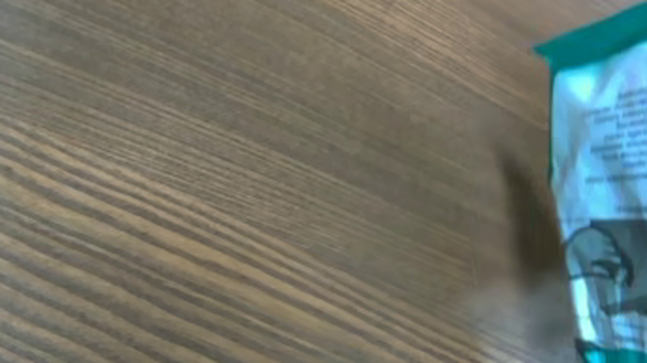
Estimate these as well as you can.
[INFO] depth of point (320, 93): 11.1 inches
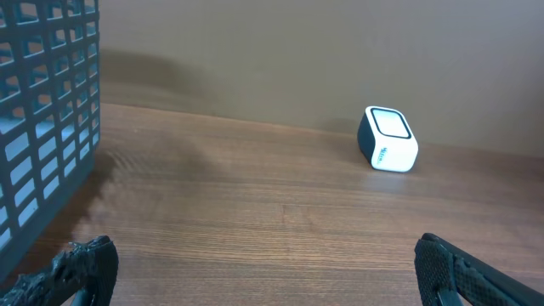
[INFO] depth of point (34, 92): 8.6 inches
